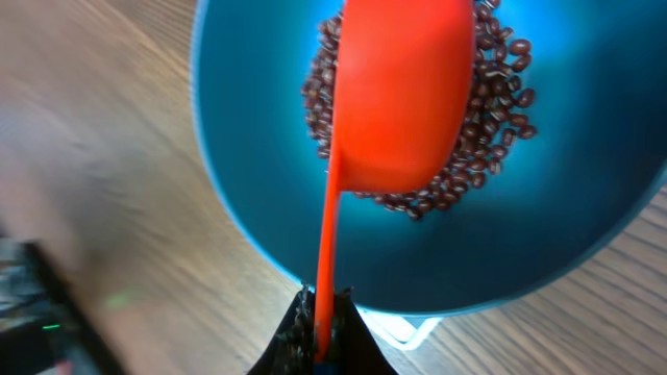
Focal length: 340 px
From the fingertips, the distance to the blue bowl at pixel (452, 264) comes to 5.9 centimetres.
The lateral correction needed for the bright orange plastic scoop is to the right.
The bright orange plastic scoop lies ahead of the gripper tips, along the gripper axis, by 2.0 centimetres.
